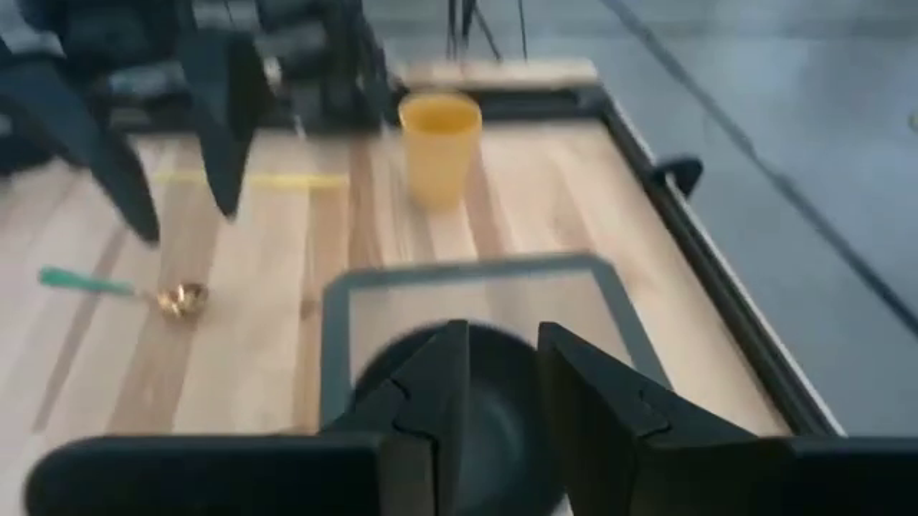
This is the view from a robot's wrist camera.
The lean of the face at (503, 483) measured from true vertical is 46°.
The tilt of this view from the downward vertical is 42°.
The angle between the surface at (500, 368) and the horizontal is 70°.
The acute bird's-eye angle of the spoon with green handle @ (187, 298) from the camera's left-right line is 4°.
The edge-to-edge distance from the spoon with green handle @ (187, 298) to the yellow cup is 22 cm.
